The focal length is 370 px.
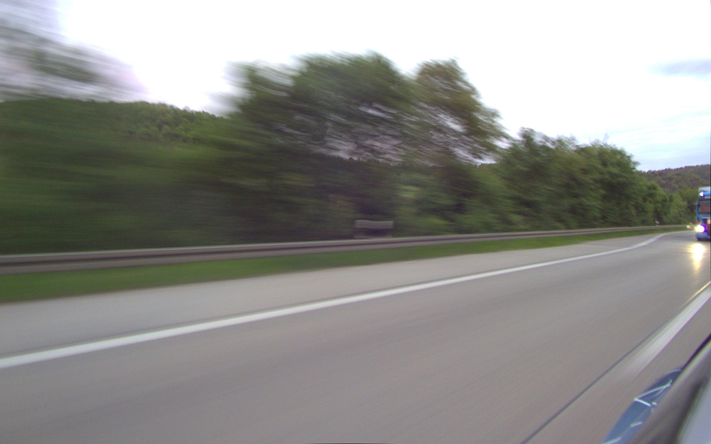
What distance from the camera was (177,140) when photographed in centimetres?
1186

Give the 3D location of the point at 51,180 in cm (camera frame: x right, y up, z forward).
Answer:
(-822, 100, 1010)

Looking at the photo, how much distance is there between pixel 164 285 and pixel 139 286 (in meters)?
0.44

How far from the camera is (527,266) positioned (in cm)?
1107

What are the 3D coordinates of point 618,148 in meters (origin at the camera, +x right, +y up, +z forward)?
(35.49, 8.90, 48.68)

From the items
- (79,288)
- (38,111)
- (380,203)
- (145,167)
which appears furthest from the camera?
(380,203)

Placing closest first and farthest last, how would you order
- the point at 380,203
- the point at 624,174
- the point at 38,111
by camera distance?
1. the point at 38,111
2. the point at 380,203
3. the point at 624,174

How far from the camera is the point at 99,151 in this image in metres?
11.4

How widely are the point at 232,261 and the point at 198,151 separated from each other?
5430 millimetres

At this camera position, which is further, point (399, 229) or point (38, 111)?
point (399, 229)

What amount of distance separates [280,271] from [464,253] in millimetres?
8251

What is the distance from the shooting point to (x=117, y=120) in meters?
11.8

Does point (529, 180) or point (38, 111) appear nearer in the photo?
point (38, 111)

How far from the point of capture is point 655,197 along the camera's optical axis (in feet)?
204

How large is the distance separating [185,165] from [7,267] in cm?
687

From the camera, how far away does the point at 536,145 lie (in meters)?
28.3

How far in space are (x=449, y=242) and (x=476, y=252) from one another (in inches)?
45.6

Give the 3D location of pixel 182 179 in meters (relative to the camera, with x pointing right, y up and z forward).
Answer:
(-6.03, 1.32, 13.17)

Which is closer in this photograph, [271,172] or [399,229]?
[271,172]

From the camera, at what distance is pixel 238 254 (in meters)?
8.79

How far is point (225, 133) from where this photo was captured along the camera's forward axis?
13105 mm

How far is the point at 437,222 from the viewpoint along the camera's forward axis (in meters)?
20.1

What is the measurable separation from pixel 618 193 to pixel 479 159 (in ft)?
90.6
